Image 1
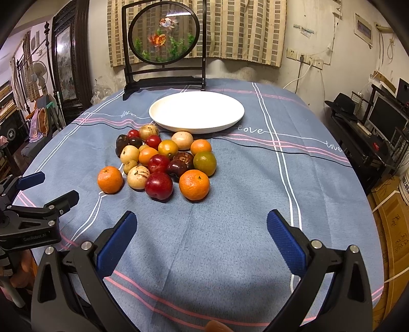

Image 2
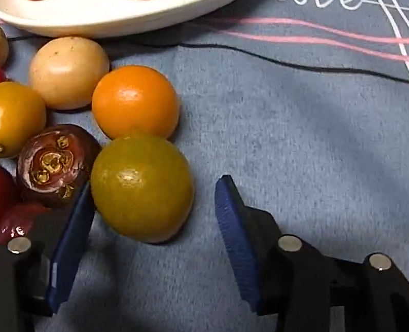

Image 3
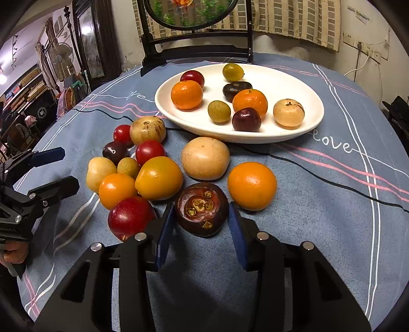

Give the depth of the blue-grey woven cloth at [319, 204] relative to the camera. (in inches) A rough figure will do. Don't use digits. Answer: four inches
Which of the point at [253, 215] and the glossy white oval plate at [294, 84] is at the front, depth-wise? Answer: the point at [253, 215]
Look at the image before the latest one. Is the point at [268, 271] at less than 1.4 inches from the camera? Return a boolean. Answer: false
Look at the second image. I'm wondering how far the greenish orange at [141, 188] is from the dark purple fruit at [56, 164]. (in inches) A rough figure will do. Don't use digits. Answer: two inches
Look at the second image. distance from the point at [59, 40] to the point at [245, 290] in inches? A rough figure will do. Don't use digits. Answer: six inches
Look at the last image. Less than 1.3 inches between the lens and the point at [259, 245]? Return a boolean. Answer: false
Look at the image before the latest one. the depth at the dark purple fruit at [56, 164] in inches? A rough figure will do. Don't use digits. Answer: five inches
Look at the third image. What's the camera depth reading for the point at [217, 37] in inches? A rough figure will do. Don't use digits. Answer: thirty-two inches
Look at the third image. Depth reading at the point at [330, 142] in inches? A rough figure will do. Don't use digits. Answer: six inches
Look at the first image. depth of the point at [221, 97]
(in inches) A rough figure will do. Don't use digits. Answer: eighteen inches
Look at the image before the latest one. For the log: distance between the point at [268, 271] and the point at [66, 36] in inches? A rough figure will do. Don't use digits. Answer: six inches
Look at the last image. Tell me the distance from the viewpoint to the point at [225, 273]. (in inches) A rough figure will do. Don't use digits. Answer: four inches
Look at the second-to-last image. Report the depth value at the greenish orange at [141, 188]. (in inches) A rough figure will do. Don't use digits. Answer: four inches
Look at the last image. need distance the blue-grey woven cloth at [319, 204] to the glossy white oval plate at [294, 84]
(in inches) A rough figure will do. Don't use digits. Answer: nine inches
